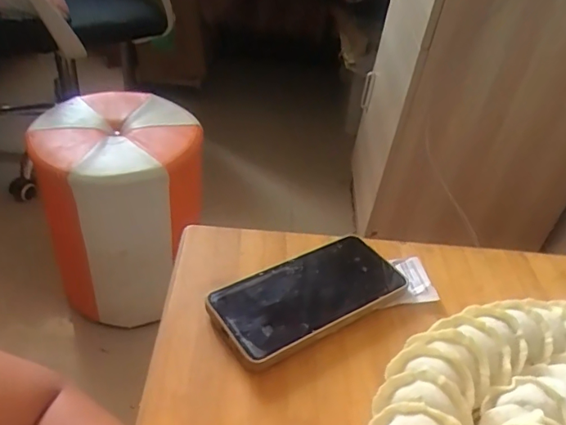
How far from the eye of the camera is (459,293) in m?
0.469

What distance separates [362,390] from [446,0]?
69.1cm

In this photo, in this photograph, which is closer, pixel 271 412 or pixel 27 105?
pixel 271 412

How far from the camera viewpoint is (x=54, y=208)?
1003mm

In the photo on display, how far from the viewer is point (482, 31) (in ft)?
2.828

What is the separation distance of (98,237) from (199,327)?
2.216 feet

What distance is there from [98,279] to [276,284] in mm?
789

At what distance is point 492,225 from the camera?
111.9 cm

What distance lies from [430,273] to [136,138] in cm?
65.6

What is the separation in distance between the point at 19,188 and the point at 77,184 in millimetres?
680

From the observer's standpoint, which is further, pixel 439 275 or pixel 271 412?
pixel 439 275

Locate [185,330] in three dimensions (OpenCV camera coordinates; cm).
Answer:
(-7.7, 9.3, 39.9)

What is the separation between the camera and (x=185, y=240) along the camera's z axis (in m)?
0.476

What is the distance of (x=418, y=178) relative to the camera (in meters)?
1.065

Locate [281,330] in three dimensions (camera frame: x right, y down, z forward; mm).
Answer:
(-1, 90, 387)

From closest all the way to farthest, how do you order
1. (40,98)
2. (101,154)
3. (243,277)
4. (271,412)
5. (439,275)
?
(271,412) < (243,277) < (439,275) < (101,154) < (40,98)

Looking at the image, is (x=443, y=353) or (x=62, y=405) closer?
(x=62, y=405)

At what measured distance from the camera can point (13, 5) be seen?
1451mm

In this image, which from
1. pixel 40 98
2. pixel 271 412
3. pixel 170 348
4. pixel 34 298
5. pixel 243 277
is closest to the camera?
pixel 271 412

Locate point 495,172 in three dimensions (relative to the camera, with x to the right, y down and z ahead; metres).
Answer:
(0.439, -0.082, 1.053)

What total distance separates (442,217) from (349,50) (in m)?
0.625

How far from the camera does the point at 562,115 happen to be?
3.168 ft

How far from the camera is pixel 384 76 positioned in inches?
48.51
